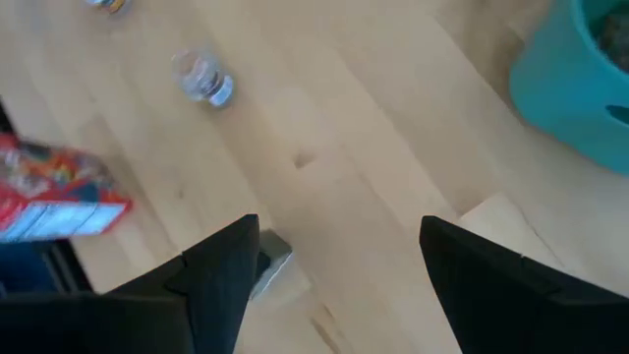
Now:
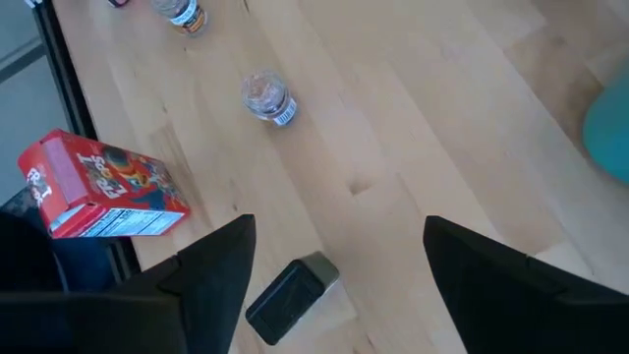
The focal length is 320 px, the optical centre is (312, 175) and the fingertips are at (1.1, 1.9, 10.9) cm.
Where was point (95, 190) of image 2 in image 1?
[6, 187]
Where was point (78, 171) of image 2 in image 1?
out of view
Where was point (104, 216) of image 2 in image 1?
[22, 215]
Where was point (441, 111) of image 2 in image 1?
[380, 79]
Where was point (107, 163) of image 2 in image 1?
[23, 158]
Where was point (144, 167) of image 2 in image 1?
[72, 160]
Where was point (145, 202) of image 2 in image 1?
[74, 196]
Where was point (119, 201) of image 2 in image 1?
[39, 197]
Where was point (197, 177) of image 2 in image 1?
[135, 167]
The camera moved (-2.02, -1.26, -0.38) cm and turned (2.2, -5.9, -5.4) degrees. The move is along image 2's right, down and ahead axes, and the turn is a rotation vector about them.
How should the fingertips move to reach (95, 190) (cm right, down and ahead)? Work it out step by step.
In image 1: (6, 187)
Lens distortion: small
Corrected for the turn = (6, 187) rotated by (-2.2, 5.9, 5.4) degrees = (63, 173)
Disparity in x = 63 - 95 = -32 px
Pixels from centre = 63 - 312 = -249 px
Depth = (focal length * move right - pixels from centre * move ahead) / disparity = (320 * (-2.02) - (-249) * (-0.38)) / (-32) = (-646.4 - 94.62) / (-32) = -741.02 / (-32) = 23.2 cm
Right of the camera: about -15.9 cm
Down from the camera: about 1.1 cm
Offset = (right, down, depth) - fingertips = (-15.9, 1.1, 23.2) - (1.1, 1.9, 10.9) = (-17.0, -0.8, 12.3) cm
Between the fingers? no
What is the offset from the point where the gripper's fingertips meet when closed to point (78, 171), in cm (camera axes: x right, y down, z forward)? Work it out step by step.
In image 1: out of view, so can't triangulate
Depth: about 22.8 cm
Right of the camera: about -16.9 cm
Down from the camera: about -0.3 cm
Offset = (right, down, depth) - fingertips = (-16.9, -0.3, 22.8) - (1.1, 1.9, 10.9) = (-18.0, -2.2, 11.9) cm
Between the fingers? no
